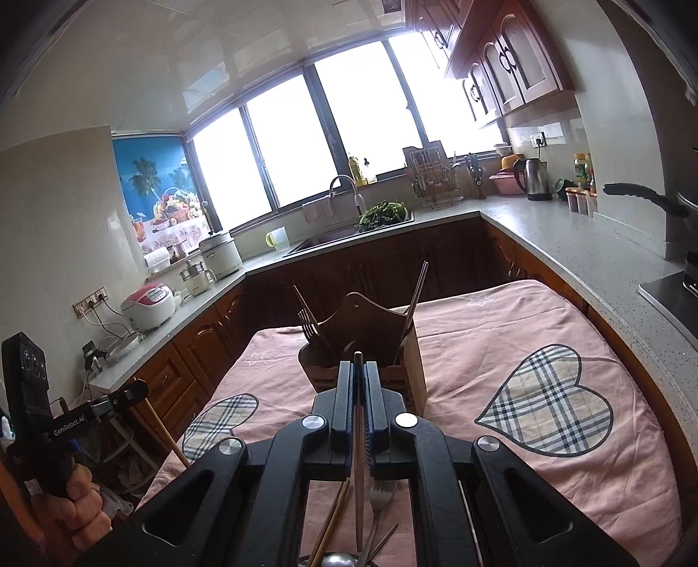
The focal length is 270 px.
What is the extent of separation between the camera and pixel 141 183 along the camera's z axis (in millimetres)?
1454

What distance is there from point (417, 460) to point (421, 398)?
31.7cm

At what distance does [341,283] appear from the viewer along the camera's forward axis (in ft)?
5.020

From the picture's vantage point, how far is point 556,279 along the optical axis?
1.728 feet

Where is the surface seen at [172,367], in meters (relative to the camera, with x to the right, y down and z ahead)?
(-0.827, 0.309, 0.983)

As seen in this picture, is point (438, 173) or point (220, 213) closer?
point (438, 173)

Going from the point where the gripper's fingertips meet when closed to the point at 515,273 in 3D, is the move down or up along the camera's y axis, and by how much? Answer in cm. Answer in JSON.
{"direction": "up", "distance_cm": 13.3}

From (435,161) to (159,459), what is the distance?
7.228 feet

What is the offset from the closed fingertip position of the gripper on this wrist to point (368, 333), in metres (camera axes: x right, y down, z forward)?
(0.017, 0.010, 0.232)

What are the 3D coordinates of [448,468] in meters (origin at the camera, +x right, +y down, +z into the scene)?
(0.024, 0.044, 0.057)

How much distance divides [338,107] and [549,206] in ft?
5.521

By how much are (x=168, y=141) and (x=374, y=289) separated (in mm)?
2295

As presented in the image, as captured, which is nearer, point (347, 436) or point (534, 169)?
point (347, 436)

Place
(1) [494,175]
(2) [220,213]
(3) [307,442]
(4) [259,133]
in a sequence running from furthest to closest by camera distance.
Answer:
(2) [220,213], (4) [259,133], (1) [494,175], (3) [307,442]

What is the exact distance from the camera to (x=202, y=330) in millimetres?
1212

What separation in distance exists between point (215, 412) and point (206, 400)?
32.64 inches

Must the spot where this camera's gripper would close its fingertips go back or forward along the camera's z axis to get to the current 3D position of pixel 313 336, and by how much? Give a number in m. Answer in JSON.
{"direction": "forward", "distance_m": 0.249}

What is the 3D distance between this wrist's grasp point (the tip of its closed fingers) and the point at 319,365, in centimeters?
24.7

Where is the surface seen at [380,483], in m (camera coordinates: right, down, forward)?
(0.031, 0.226, 0.272)

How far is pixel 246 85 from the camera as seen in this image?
162.3 cm

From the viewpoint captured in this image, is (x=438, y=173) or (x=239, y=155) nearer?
(x=438, y=173)

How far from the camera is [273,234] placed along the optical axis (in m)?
1.797

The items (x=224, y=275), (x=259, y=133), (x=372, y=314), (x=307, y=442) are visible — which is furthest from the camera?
(x=259, y=133)

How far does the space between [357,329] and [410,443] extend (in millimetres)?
296

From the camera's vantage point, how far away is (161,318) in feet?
3.724

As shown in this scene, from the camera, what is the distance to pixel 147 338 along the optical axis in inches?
40.49

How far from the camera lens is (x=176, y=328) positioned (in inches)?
41.27
